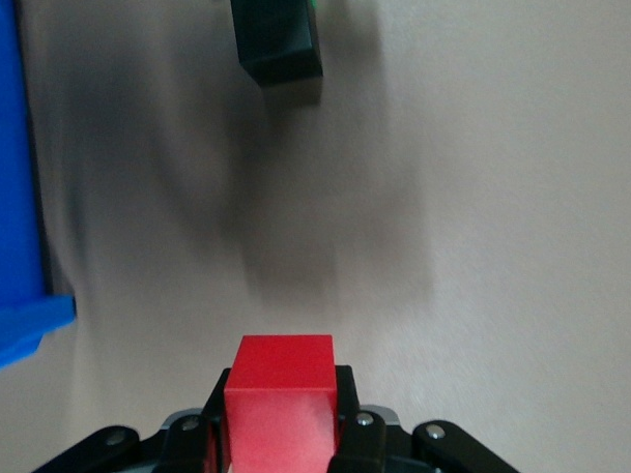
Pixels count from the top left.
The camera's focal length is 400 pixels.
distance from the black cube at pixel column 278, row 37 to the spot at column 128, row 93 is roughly 104 mm
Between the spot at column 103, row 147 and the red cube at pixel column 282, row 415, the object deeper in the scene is the spot at column 103, row 147.
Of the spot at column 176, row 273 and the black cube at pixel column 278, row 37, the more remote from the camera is the spot at column 176, row 273.
